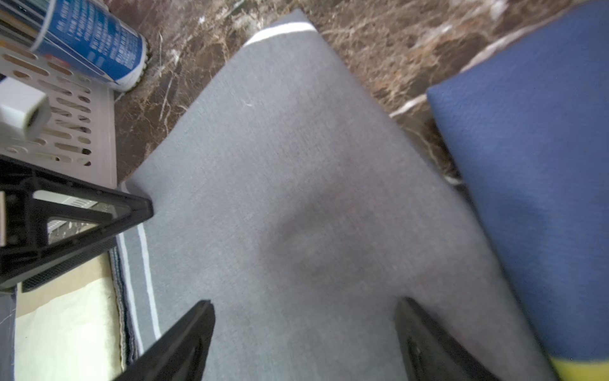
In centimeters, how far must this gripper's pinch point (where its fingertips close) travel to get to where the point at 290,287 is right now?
2.4

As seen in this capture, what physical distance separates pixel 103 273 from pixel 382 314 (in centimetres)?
24.6

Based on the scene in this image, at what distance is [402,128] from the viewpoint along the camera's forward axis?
118 millimetres

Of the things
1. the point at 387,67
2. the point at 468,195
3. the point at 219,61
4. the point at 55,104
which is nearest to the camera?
the point at 468,195

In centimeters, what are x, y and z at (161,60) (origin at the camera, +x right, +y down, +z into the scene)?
(-15.1, -13.1, 22.9)

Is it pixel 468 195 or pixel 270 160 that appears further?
pixel 270 160

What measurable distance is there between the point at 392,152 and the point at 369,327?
0.080 meters

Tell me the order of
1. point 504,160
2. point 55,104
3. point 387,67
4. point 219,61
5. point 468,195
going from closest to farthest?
point 504,160 < point 468,195 < point 387,67 < point 219,61 < point 55,104

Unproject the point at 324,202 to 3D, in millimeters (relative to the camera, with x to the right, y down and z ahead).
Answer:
(12, 6, 117)

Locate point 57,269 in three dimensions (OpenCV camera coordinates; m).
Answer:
(-0.144, 0.043, 0.126)

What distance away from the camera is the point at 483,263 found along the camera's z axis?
9.0 centimetres

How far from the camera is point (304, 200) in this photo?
12.1 centimetres

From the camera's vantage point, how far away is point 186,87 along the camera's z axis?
20.6 cm

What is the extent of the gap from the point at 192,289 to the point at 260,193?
7.8 centimetres

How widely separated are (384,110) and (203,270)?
0.146 m

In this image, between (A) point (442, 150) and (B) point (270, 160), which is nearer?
(A) point (442, 150)

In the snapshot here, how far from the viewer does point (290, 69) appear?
0.134 m

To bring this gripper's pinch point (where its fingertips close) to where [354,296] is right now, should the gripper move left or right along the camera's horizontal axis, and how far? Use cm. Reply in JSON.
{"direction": "right", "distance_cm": 2.5}

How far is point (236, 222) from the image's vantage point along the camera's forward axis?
0.137 meters

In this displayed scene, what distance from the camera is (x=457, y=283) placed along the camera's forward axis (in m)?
0.091

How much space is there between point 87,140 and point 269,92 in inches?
9.07

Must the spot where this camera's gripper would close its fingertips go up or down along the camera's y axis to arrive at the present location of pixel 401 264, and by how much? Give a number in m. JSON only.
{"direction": "up", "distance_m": 0.019}

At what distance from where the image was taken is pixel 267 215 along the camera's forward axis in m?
0.129

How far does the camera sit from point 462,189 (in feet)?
0.341

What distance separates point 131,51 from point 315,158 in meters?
0.245

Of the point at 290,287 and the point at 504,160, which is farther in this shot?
the point at 290,287

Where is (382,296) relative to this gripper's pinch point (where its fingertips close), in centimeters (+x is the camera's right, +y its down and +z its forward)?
(3.7, -0.5, 0.5)
